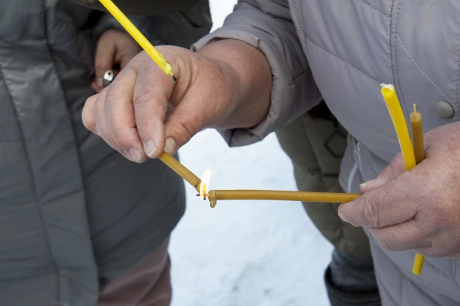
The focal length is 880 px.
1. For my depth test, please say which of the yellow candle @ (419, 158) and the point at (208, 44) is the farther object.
point at (208, 44)
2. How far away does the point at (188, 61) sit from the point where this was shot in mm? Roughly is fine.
971
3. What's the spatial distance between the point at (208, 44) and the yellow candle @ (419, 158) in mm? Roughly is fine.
374
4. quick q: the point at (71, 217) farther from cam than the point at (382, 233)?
Yes.
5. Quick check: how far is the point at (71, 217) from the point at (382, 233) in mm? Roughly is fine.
470
